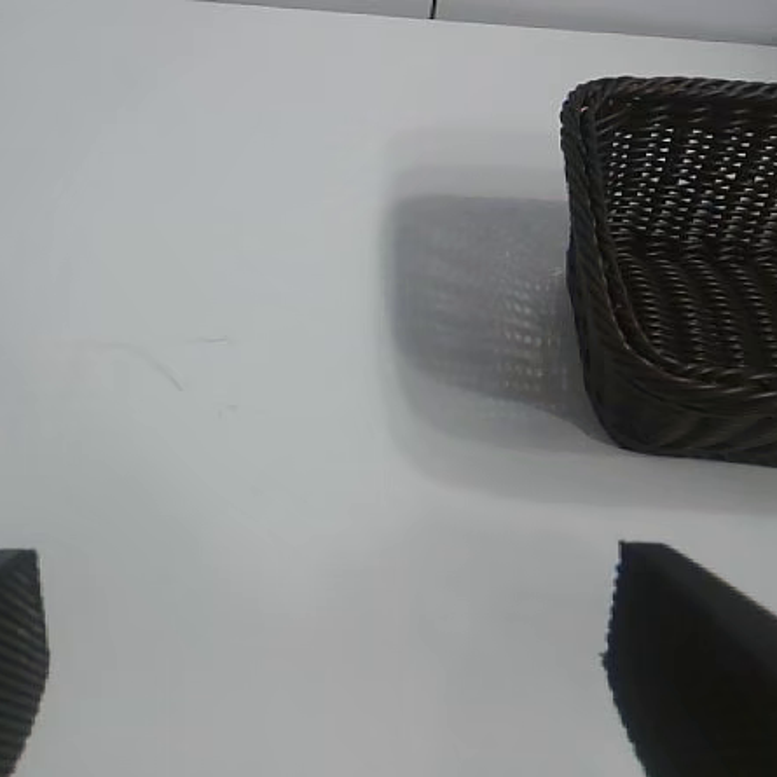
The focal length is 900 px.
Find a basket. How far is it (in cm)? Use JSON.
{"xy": [727, 199], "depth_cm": 49.3}
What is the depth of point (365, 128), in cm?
58.1
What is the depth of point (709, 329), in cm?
46.8
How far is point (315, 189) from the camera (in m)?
0.539
